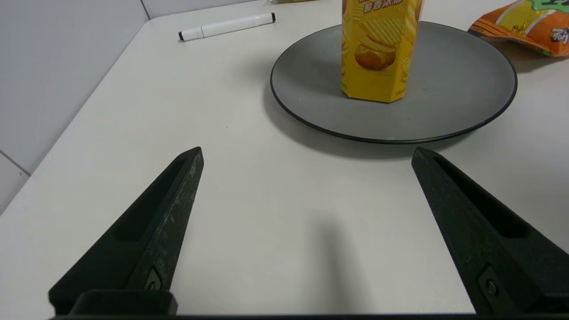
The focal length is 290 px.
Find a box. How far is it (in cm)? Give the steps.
Position in the image: (378, 49)
Opposite edges: (341, 49), (413, 51)
Apparent size = sqrt((413 - 341)^2 + (51 - 49)^2) = 72 px
Real size: about 5.7 cm
Depth = focal length * real size / apparent size = 290 * 5.7 / 72 = 23.0 cm
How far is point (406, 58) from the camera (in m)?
0.233
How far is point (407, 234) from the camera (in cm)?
18.6
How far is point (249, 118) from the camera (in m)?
0.293
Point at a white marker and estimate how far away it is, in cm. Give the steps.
Position in the image: (226, 27)
Opposite edges: (178, 36), (275, 16)
Apparent size = sqrt((275 - 178)^2 + (36 - 16)^2) = 99 px
Real size: about 15.6 cm
Depth = focal length * real size / apparent size = 290 * 15.6 / 99 = 45.7 cm
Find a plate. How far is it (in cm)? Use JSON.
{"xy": [462, 89], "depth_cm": 26.5}
